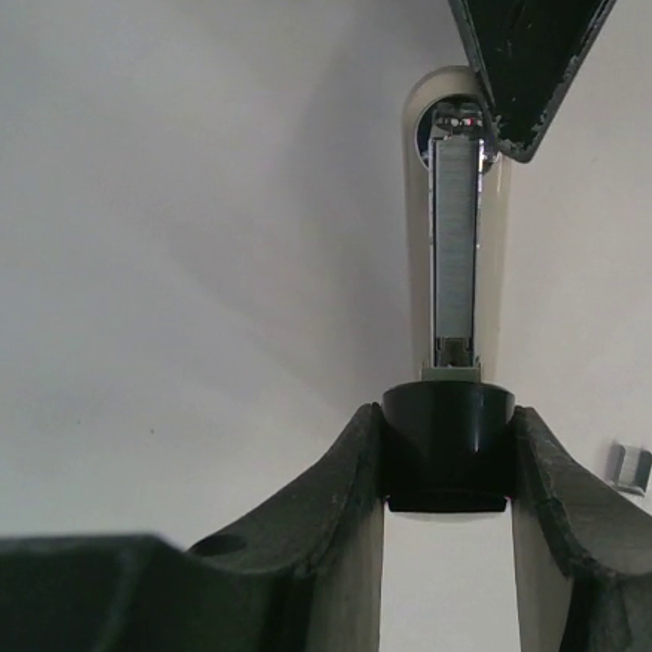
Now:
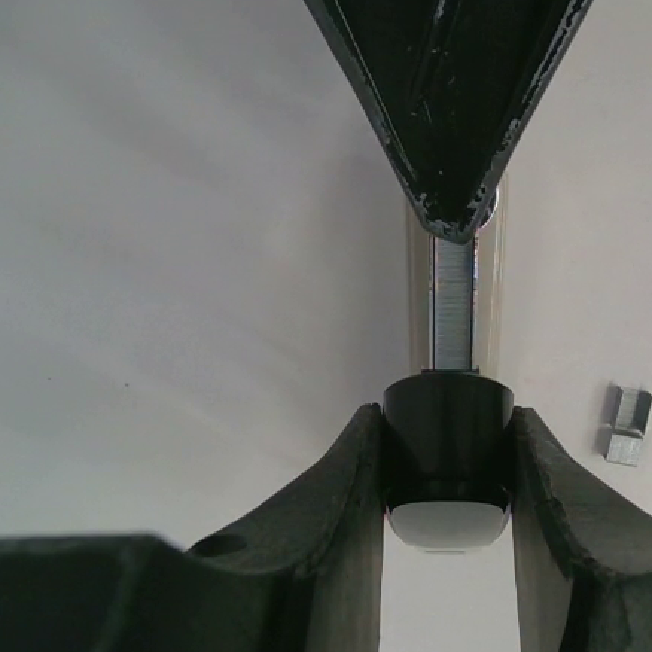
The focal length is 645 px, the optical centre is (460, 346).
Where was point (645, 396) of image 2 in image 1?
[646, 455]
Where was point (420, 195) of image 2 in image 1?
moved
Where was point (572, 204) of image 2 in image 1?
[579, 273]
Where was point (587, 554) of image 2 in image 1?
on the gripper
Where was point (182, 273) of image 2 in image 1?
[212, 325]
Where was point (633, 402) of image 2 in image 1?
[635, 461]
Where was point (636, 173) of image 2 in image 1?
[639, 246]
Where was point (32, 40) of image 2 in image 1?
[88, 111]
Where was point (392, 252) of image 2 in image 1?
[410, 312]
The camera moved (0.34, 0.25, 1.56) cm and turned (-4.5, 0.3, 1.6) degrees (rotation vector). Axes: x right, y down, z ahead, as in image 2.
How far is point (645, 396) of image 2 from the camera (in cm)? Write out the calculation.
Same point in image 1: (646, 455)
Lens distortion: small
Corrected for the turn = (646, 455) rotated by (4.5, -0.3, -1.6) degrees = (643, 398)
Disparity in x = 643 − 645 = -2 px, too small to triangulate
Estimated depth ≈ 26.2 cm
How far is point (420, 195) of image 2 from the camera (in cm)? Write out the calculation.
Same point in image 1: it moved, so can't triangulate
Estimated depth ≈ 14.8 cm
